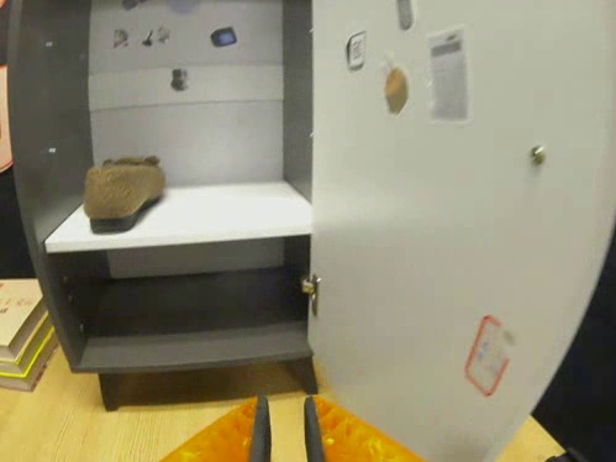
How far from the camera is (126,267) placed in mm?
684

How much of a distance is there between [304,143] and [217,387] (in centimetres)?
43.5

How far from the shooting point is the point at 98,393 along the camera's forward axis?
1.688 ft

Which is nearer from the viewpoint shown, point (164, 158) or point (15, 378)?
point (15, 378)

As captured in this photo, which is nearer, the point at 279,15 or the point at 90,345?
the point at 90,345

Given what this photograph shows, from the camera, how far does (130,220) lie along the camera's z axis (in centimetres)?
43.0

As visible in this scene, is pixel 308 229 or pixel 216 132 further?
pixel 216 132

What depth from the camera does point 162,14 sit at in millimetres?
563

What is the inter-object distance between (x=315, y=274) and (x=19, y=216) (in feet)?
2.363

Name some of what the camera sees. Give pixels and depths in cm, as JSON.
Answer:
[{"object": "wooden table", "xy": [5, 451], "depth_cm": 35.7}, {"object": "white shelf", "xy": [216, 219], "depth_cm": 48.1}, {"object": "cabinet", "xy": [53, 143], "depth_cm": 43.1}]

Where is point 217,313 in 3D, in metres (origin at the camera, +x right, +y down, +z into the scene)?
(-0.134, 0.141, 0.585)

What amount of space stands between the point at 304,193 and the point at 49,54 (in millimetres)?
426

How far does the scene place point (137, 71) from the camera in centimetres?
58.9

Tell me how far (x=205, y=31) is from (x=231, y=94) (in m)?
0.139

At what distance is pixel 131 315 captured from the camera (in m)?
0.560

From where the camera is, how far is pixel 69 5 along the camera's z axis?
42.1cm

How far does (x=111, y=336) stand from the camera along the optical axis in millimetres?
503

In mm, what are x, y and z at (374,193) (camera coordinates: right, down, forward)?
(53, -34, 317)
